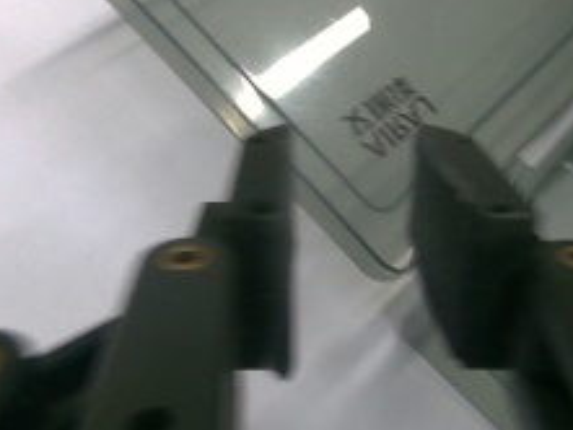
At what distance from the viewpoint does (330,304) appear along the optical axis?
157 mm

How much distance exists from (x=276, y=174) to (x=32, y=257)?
3.47 inches

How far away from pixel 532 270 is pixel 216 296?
4.6 cm

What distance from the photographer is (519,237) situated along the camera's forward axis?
0.082 metres

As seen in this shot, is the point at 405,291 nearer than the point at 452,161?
No

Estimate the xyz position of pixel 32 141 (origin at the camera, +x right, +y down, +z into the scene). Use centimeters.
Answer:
(-7.4, -2.1, 16.8)

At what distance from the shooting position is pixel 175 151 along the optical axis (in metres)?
0.173

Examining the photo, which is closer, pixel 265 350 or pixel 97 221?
pixel 265 350

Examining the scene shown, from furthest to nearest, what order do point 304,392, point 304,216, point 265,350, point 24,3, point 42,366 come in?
point 24,3
point 304,216
point 304,392
point 265,350
point 42,366

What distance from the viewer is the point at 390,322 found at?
157mm

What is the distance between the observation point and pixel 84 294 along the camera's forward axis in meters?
0.151

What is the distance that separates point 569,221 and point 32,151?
0.496ft

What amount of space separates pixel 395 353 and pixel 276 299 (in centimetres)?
7.6

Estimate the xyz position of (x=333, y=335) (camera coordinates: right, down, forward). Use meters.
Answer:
(0.013, 0.033, 0.154)

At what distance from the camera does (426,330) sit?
0.156 meters

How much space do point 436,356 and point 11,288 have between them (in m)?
0.115

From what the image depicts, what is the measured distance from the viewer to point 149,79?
18.3 cm

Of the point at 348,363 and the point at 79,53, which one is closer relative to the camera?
the point at 348,363

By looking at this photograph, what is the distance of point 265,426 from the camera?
0.142m

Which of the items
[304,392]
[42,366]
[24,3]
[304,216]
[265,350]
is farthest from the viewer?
[24,3]

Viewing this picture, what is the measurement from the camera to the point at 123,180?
0.166 metres

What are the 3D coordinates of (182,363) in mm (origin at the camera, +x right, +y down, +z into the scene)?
(-11, 16, 61)

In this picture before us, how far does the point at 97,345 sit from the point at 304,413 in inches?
3.20
